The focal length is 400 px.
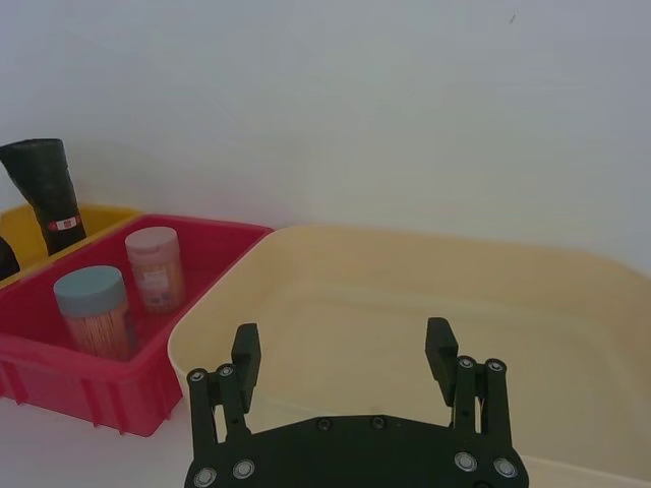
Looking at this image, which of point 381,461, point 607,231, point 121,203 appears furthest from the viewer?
point 121,203

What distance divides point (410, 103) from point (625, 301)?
257mm

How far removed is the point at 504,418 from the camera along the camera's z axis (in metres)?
0.128

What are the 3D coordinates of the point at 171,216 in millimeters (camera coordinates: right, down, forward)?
(-186, -35, 492)

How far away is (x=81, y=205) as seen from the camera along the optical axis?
20.71 inches

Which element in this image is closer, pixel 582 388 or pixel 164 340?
pixel 164 340

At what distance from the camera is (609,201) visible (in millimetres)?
361

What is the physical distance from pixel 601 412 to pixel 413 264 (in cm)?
18.7

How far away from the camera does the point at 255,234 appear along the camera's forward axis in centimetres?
45.0

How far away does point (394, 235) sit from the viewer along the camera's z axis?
39.1cm

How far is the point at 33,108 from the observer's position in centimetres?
49.4

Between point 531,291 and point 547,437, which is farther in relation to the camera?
point 531,291

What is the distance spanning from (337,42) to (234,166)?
0.171m

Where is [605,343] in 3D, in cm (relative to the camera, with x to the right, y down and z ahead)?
(24.0, 8.4, 33.6)

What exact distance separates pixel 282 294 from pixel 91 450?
0.219 m

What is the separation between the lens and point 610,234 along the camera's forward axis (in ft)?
1.222

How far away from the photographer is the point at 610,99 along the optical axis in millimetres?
330

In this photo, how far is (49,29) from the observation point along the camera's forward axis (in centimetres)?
44.5

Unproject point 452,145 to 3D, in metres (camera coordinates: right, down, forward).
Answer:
(0.123, -0.094, 0.379)

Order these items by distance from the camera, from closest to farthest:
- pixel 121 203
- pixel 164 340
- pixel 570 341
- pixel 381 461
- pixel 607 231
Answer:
pixel 381 461, pixel 164 340, pixel 570 341, pixel 607 231, pixel 121 203

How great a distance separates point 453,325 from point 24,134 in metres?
0.569

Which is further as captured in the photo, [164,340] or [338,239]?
[338,239]
